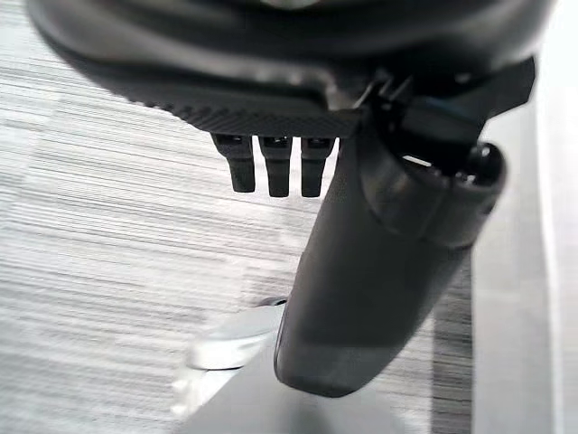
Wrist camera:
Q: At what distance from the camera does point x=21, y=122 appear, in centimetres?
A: 55.7 centimetres
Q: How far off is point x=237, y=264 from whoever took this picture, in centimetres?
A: 53.3 centimetres
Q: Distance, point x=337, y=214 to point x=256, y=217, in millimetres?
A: 503 millimetres
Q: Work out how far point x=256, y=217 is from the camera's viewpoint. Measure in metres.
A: 0.561 metres
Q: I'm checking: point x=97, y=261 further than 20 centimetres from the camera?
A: yes
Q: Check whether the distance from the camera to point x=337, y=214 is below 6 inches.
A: yes
